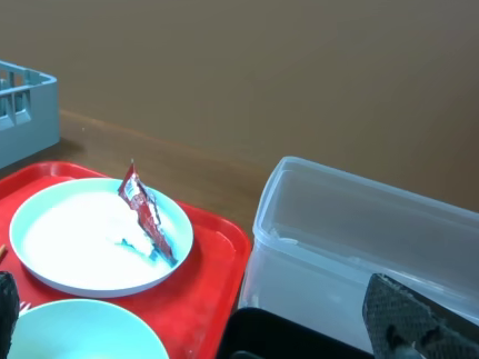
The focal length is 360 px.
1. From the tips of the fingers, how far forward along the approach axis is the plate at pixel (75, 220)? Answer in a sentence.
The approach depth from the fingertips to the plate at pixel (75, 220) is about 26.4 cm.
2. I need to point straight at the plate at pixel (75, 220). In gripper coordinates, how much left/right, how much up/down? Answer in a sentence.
In the gripper frame, pointing the fingers straight at the plate at pixel (75, 220) calls for a shift of 13.1 cm to the left and 15.9 cm down.
